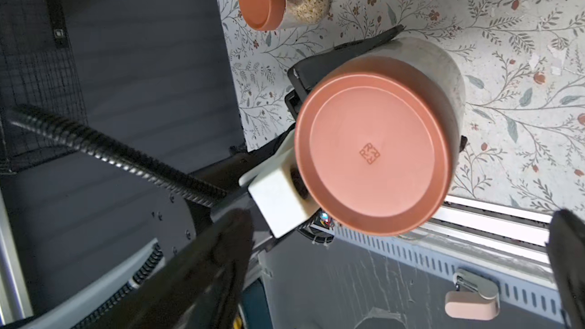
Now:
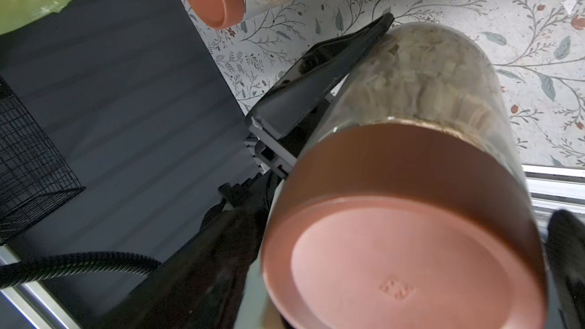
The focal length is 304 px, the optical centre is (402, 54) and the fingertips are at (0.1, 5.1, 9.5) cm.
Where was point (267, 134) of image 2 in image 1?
[300, 84]
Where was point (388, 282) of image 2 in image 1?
[366, 149]
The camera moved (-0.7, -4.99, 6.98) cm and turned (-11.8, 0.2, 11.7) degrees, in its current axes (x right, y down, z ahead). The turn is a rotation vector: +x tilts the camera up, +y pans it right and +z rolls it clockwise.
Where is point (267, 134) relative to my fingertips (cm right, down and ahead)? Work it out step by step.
In image 1: (300, 84)
Lens distortion: small
With the camera's turn undone = (300, 84) rotated by (11.8, -0.2, -11.7) degrees = (301, 42)
Shift in y = 42 - 134 = -92 px
Pixels from centre = 42 - 54 = -12 px
Depth = (focal length × move down - pixels from centre × move ahead) / shift = (304 × (-4.99) - (-12) × 6.98) / (-92) = (-1516.96 - (-83.76)) / (-92) = -1433.2 / (-92) = 15.6 cm
Right of the camera ≈ -7.0 cm
Down from the camera ≈ 3.9 cm
From the fingertips = (right, down, depth) - fingertips = (-7.0, 3.9, 15.6) - (0.1, 5.1, 9.5) = (-7.1, -1.2, 6.1) cm
Is that point where the fingertips would close? no
